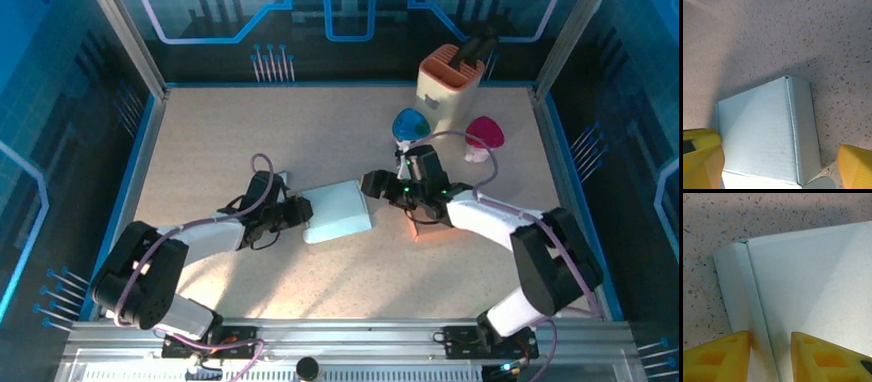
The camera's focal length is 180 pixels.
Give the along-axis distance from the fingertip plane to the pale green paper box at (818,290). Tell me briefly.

Approx. 26mm.

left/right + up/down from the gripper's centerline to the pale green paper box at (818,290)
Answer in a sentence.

Move 29mm to the right and 16mm up.

